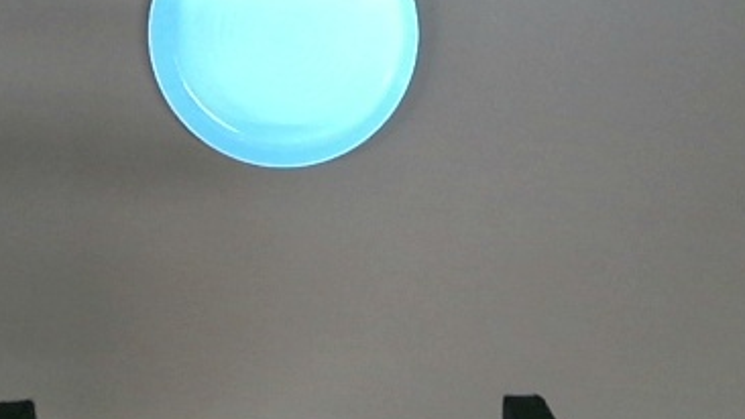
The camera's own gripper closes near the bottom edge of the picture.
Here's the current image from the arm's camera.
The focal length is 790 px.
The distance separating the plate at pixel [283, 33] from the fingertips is 410 millimetres.
